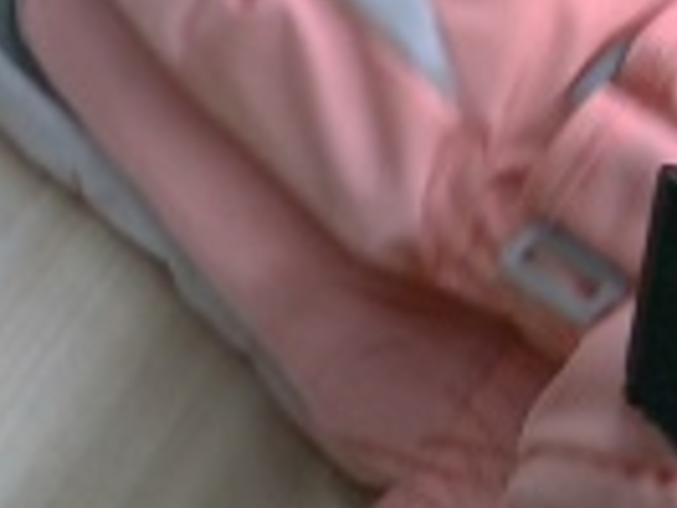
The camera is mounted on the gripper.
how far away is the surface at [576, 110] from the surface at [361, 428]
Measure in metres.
0.066 metres.

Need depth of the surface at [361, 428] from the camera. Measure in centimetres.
18.1 centimetres.

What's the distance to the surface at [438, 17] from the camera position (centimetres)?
14.6 centimetres.

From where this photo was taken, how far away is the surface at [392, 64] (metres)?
0.147 metres.

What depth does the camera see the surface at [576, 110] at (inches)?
5.5 inches.

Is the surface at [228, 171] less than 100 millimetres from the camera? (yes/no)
No.

